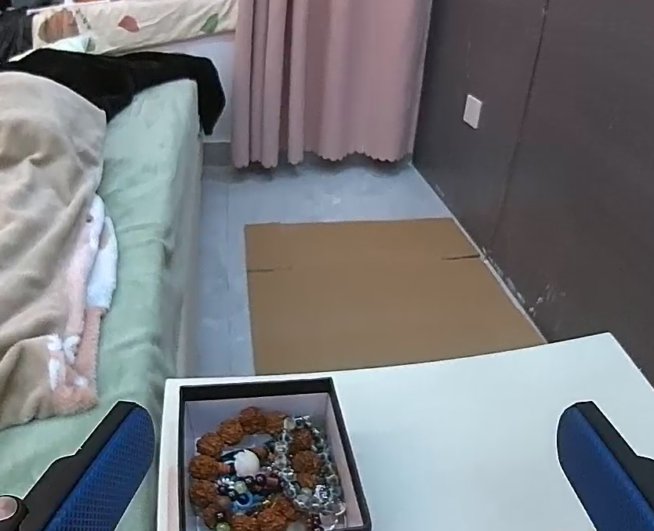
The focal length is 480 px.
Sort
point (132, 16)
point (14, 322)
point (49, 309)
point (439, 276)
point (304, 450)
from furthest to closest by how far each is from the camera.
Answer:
1. point (132, 16)
2. point (439, 276)
3. point (49, 309)
4. point (14, 322)
5. point (304, 450)

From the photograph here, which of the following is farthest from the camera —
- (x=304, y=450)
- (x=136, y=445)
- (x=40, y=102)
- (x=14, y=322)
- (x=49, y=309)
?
(x=40, y=102)

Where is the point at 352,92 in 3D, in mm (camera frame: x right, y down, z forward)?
(87, -621, 1658)

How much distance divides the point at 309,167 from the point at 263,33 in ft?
1.87

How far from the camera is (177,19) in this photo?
1474 millimetres

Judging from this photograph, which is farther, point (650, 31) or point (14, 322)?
point (650, 31)

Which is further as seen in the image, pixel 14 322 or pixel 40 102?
pixel 40 102

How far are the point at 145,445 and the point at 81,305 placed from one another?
1.222 ft

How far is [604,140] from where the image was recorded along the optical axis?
0.85 m

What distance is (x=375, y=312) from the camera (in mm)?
1166

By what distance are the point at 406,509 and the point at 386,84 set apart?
1.56m

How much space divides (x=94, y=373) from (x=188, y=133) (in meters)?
0.71

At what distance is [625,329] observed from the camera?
0.82 meters

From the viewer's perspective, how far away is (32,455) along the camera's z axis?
0.30 metres

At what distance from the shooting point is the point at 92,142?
0.66 metres

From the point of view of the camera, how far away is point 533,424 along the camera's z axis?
360 mm

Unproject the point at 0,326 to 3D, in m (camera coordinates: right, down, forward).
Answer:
(-0.286, 0.053, 0.350)

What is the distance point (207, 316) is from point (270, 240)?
36.4cm

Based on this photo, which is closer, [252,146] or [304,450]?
[304,450]

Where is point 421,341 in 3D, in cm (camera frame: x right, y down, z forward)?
(21.6, 17.4, 108.7)

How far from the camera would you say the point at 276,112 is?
1.60 meters

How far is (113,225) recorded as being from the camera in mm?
591

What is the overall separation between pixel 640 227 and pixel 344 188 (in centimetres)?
110.1
